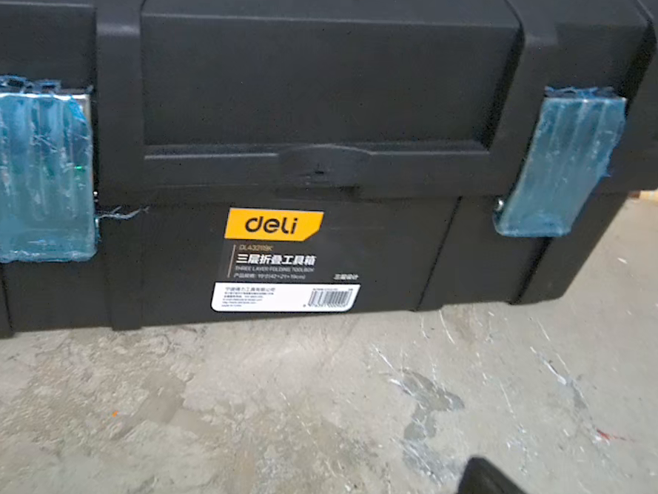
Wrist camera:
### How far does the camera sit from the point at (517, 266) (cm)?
33.6

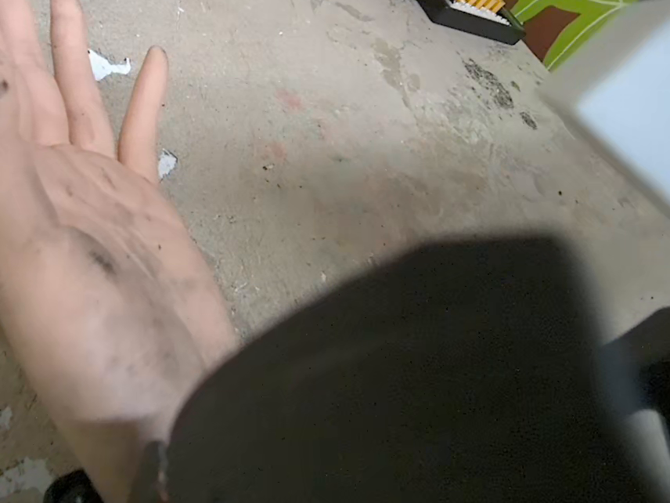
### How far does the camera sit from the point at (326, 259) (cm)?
27.2

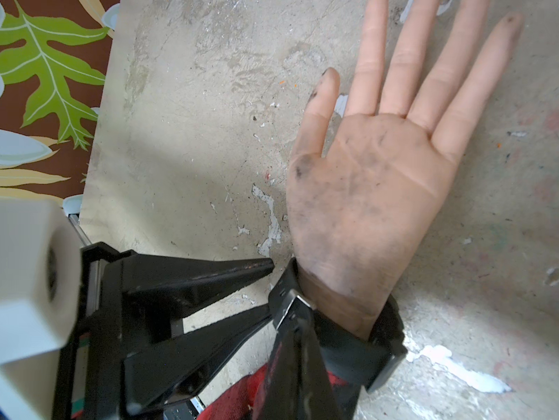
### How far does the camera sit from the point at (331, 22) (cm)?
19.2

